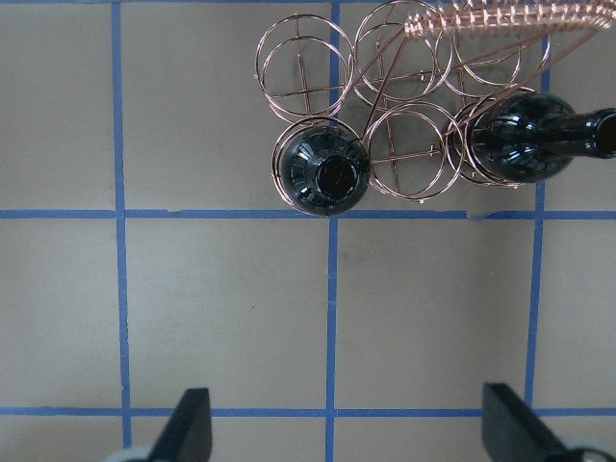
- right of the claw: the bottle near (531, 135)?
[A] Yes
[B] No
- A
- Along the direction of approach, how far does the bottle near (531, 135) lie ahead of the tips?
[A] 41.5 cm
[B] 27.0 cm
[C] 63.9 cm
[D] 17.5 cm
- D
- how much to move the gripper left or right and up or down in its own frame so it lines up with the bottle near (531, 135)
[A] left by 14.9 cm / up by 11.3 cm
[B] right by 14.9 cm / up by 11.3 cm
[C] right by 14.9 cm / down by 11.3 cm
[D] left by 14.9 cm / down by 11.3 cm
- B
